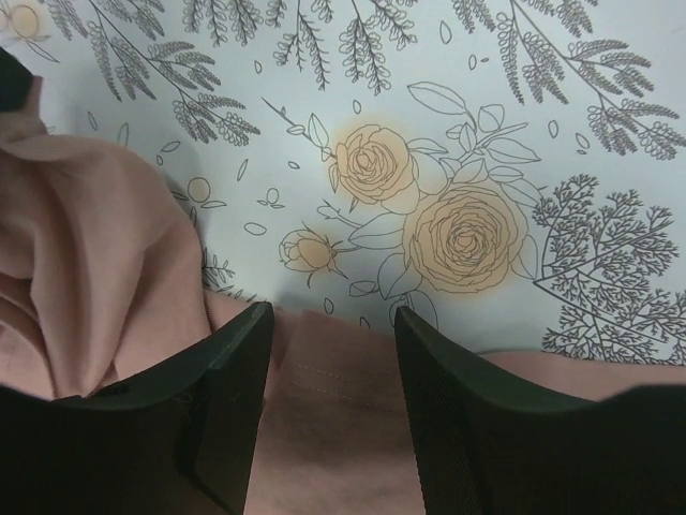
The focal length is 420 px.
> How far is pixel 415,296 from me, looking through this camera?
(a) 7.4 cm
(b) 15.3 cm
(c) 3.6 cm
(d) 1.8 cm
b
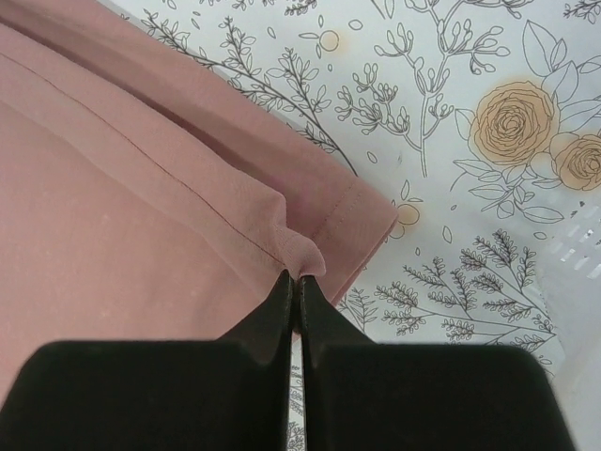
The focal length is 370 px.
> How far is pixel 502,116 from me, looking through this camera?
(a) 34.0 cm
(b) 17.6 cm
b
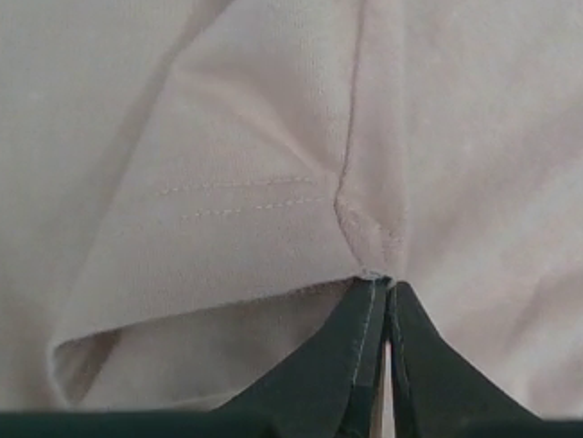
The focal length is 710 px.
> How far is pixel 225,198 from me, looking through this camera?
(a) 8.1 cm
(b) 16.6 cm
b
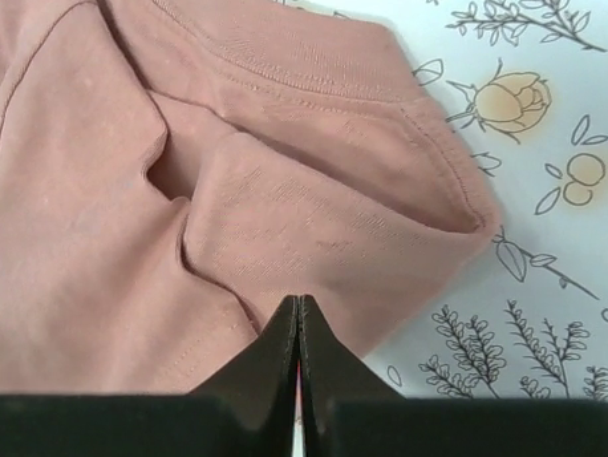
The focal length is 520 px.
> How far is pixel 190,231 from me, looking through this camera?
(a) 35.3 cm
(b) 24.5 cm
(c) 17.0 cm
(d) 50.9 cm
c
